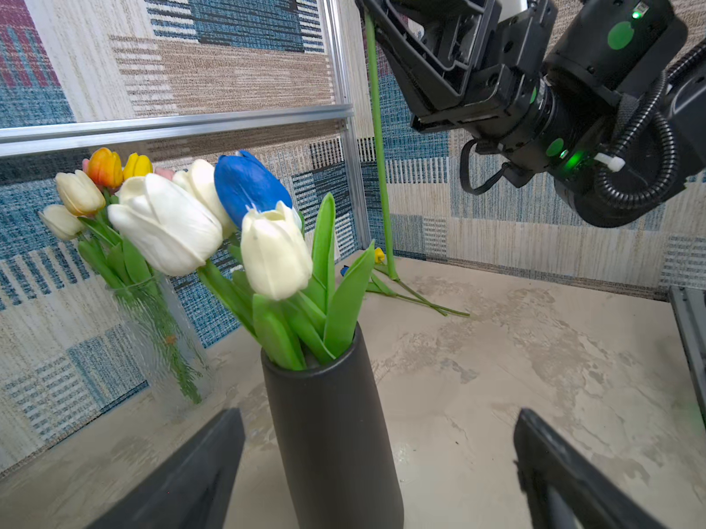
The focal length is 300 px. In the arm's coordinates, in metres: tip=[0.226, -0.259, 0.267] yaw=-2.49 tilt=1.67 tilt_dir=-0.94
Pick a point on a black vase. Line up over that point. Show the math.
Black vase: at (322, 401)
Going straight down, the gripper lands: below the image
Gap right in the image ≈ -0.041 m
Gap up in the image ≈ 0.075 m
Image right, in the arm's axes = (cos(yaw), sin(yaw)) = (cos(-2.49), sin(-2.49)) = (-0.795, -0.606)
Image up, in the arm's axes = (-sin(yaw), cos(yaw)) = (0.606, -0.795)
Move = gap right × image right + gap up × image up = -0.041 × (-0.795, -0.606) + 0.075 × (0.606, -0.795) = (0.078, -0.035) m
New position = tip + move = (0.226, -0.259) + (0.078, -0.035) = (0.304, -0.294) m
Length of the move = √(0.078² + (-0.035)²) = 0.085 m
Lined up before moving (within 0.02 m)? 0.085 ≥ 0.02, so no
